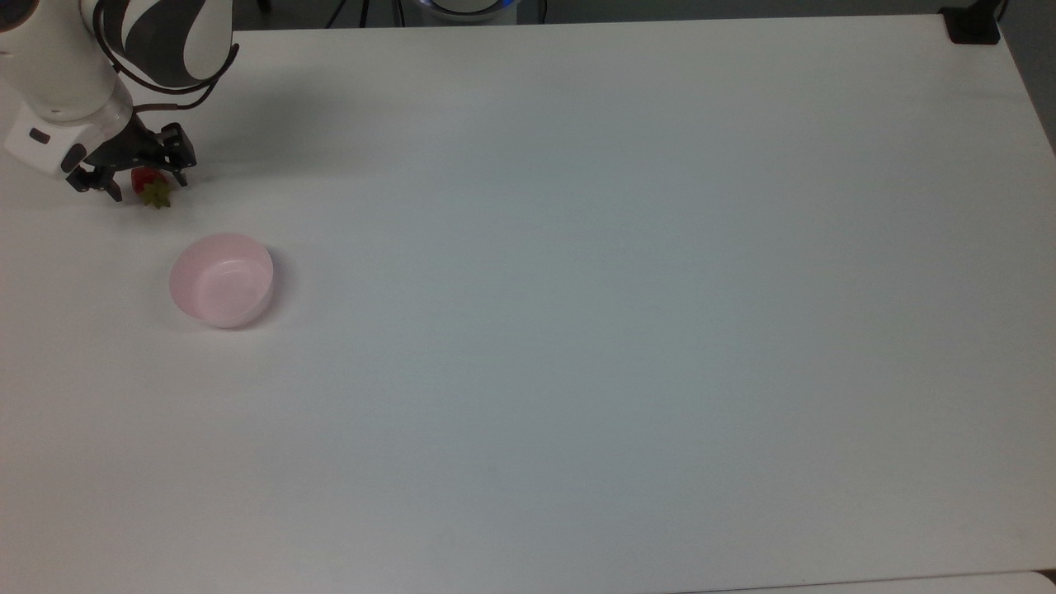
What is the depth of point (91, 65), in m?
0.694
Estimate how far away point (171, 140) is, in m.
0.863
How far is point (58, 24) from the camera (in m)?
0.640
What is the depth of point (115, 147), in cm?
79.6
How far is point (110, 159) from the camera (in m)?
0.810
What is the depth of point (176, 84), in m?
0.709
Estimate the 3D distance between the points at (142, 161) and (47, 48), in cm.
23.0
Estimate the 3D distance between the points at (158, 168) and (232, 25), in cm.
26.0
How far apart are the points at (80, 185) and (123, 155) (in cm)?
10.9
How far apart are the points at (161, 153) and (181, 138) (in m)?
0.043
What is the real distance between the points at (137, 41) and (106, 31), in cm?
3.7
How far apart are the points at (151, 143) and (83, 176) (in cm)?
10.8
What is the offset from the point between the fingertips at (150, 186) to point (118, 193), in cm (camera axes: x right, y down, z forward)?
-3.2, 1.2, -1.6
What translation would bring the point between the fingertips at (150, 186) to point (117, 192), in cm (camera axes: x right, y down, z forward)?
-3.1, 1.1, -2.0
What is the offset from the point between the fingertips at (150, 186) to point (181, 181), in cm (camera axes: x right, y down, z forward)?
4.1, -0.5, -0.5
